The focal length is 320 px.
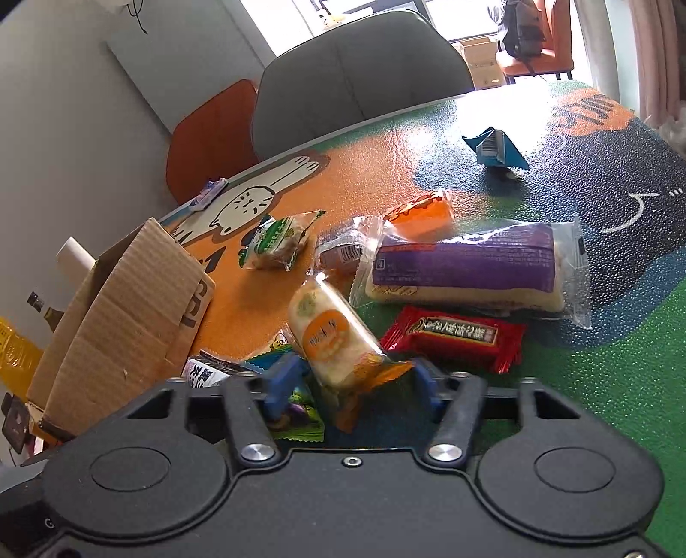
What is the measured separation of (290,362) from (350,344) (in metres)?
0.036

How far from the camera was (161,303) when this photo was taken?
0.731 ft

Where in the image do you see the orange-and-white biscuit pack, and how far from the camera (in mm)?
(335, 339), 154 mm

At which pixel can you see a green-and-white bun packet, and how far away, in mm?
[277, 241], 267 mm

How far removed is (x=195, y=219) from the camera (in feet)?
1.585

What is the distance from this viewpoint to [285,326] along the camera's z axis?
218 mm

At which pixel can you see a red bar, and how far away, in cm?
(457, 337), 14.6 cm

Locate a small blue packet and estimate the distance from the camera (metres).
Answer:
(497,148), 0.214 metres

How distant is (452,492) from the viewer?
0.149 feet

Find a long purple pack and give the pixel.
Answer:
[467, 268]

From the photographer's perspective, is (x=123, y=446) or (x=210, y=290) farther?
(x=210, y=290)

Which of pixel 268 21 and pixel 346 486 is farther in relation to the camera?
pixel 268 21

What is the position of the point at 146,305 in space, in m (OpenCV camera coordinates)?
(-0.159, 0.016, 0.210)

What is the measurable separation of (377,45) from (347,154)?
1.083 feet

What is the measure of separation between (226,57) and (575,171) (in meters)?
0.956

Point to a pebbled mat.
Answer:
(622, 386)

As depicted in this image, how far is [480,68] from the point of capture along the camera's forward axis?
178.6 centimetres

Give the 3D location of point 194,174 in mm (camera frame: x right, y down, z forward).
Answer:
(-499, -343, 872)

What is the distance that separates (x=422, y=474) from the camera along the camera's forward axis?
0.168 feet

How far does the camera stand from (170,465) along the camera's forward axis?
4.7cm

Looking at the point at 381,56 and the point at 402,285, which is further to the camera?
the point at 381,56

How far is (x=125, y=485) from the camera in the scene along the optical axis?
38 millimetres
